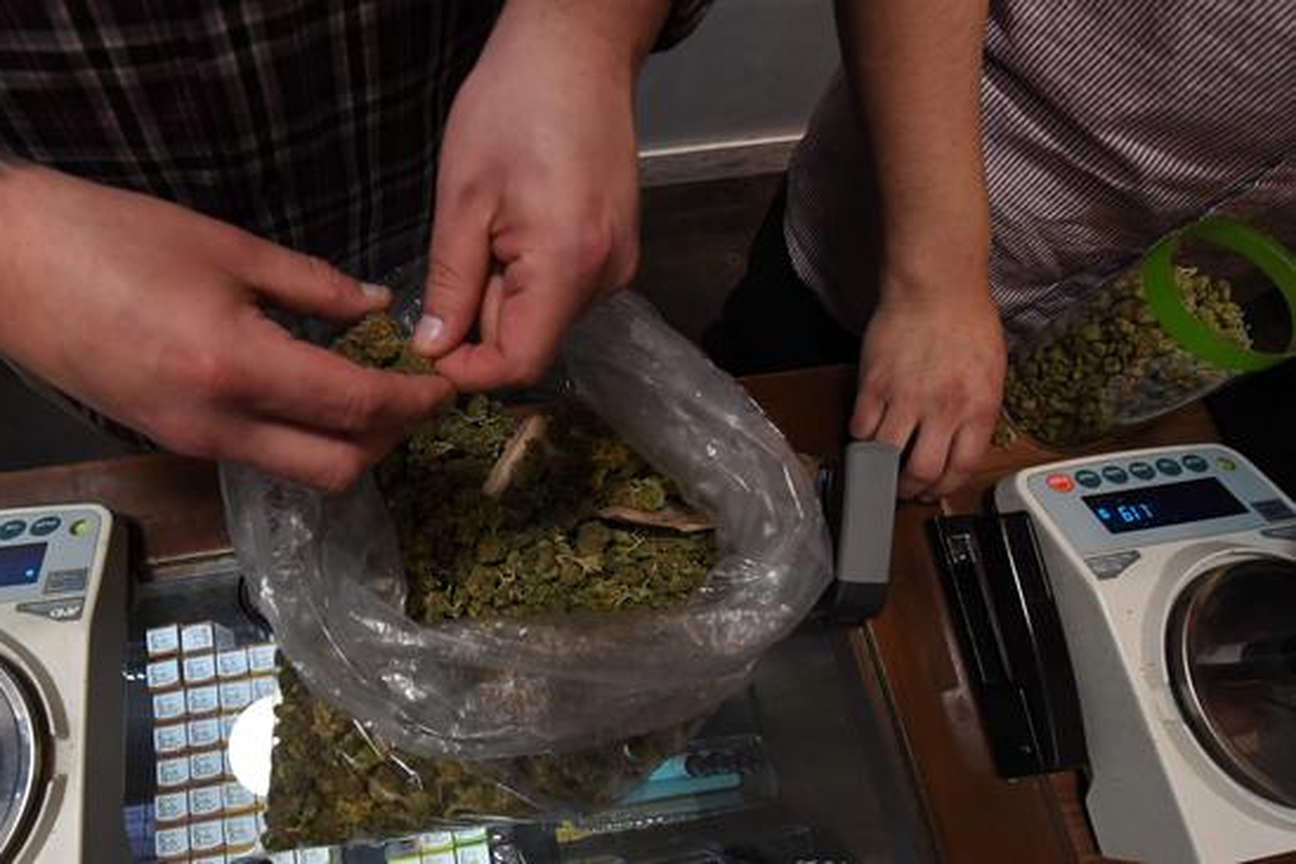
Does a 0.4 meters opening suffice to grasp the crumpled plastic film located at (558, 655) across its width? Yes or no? Yes
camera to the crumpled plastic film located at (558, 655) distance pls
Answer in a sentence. I'd estimate 0.503 meters.
